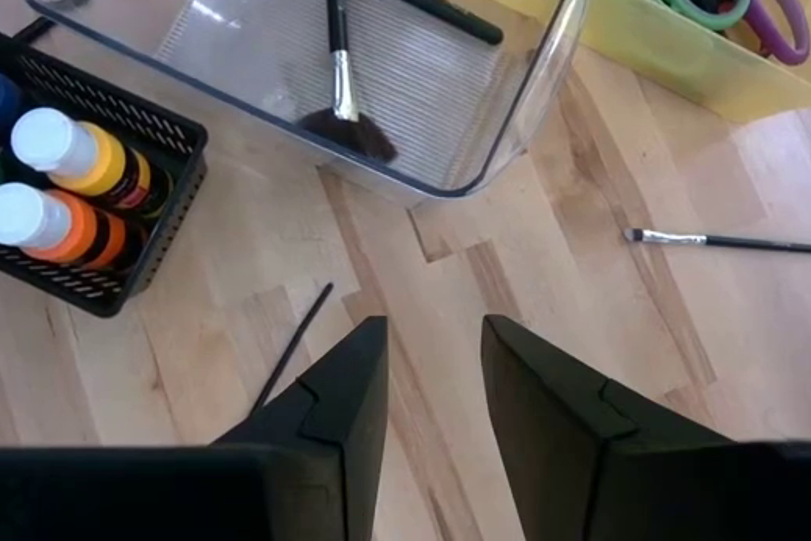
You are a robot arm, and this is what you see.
What planar move lines the claw up with the yellow plastic bin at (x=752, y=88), no forward motion? Report lengths in centimetres.
=> right 19.4 cm and up 4.5 cm
What's the left-right separation from the fingertips to the matt black plastic basket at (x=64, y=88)? Report lengths in centimetres.
=> left 19.9 cm
how far left-right is the brush at (x=339, y=124) relative to the hand
Report lengths in centimetres.
=> left 4.9 cm
Is the brush at (x=339, y=124) beyond where the jaws end up after a 10 cm advance along their pointing direction? Answer yes or no.
=> yes
What is the depth gap between the gripper fingertips and the yellow plastic bin, along the approach direction only? Report lengths in centimetres.
=> roughly 21.4 cm
